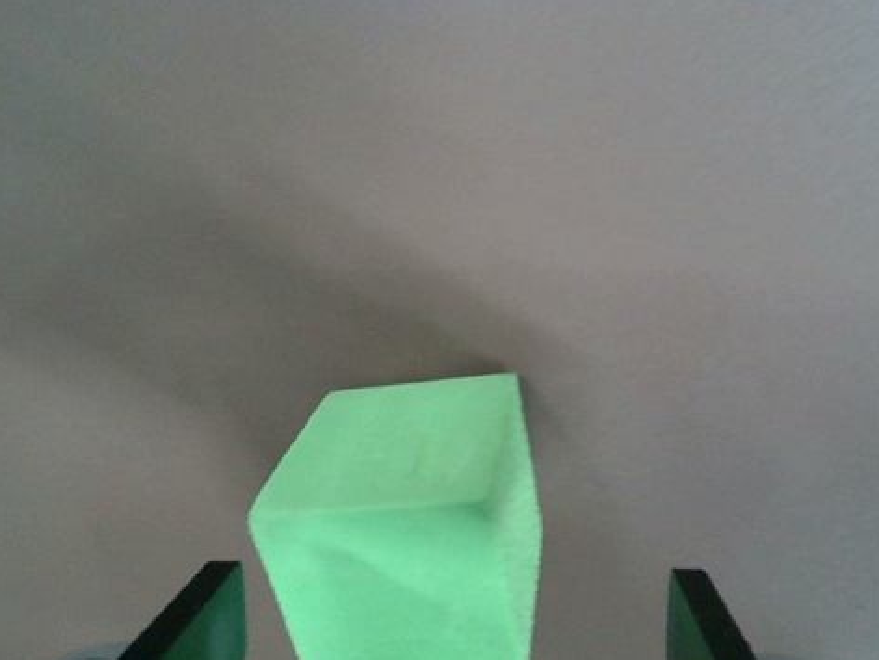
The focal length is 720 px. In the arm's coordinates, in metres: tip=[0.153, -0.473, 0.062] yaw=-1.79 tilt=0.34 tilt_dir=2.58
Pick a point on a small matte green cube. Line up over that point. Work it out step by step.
Small matte green cube: at (400, 541)
Going straight down, the gripper lands at: (458, 603)
Gap right in the image ≈ -0.011 m
Gap up in the image ≈ 0.019 m
Image right, in the arm's axes = (cos(yaw), sin(yaw)) = (cos(-1.79), sin(-1.79)) = (-0.217, -0.976)
Image up, in the arm's axes = (-sin(yaw), cos(yaw)) = (0.976, -0.217)
Move = gap right × image right + gap up × image up = -0.011 × (-0.217, -0.976) + 0.019 × (0.976, -0.217) = (0.021, 0.007) m
Goal = tip + move = (0.153, -0.473) + (0.021, 0.007) = (0.174, -0.466) m
Length of the move = √(0.021² + 0.007²) = 0.022 m
Lined up to begin with (within 0.02 m)? 0.022 ≥ 0.02, so no
